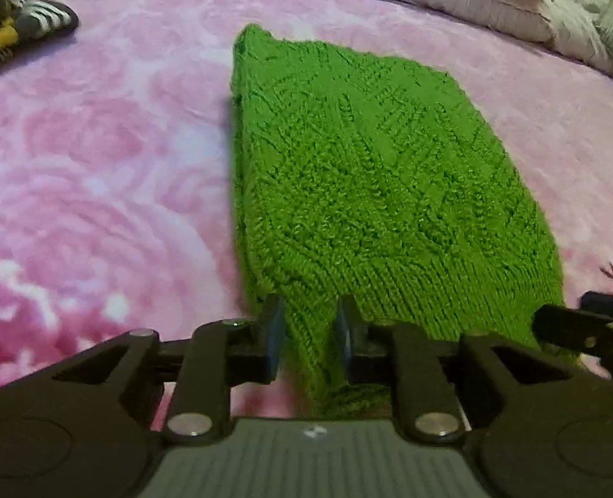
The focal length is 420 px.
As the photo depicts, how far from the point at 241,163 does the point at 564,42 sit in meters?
0.90

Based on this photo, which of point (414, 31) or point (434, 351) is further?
point (414, 31)

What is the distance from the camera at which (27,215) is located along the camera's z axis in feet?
0.67

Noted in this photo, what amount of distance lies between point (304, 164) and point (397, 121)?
0.265ft

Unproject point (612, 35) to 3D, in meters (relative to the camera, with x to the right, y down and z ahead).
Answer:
(0.769, -0.507, 0.742)

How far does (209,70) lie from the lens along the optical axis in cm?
36.8

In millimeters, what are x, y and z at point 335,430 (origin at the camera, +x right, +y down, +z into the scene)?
(5, 29, 64)

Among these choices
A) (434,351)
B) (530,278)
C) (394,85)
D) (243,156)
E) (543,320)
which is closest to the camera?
(434,351)

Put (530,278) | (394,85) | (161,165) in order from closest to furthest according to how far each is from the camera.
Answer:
(530,278) < (161,165) < (394,85)

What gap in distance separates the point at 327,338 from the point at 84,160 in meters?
0.20

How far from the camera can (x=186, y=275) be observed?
21.3 centimetres

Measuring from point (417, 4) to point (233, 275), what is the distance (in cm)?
72.0

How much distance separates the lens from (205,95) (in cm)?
33.3

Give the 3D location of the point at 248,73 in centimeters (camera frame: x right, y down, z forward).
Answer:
(-3.9, -11.6, 26.1)

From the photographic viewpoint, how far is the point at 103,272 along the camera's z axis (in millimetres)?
198

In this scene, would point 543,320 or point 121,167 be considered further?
point 121,167

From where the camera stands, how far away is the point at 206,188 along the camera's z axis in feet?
0.85

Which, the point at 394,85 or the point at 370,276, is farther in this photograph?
the point at 394,85

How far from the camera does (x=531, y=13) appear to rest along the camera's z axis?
69.0 cm

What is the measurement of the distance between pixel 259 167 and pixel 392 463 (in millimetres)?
179

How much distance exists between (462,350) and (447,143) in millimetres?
189

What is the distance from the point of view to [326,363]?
0.16 meters

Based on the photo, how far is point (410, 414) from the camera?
0.07 metres
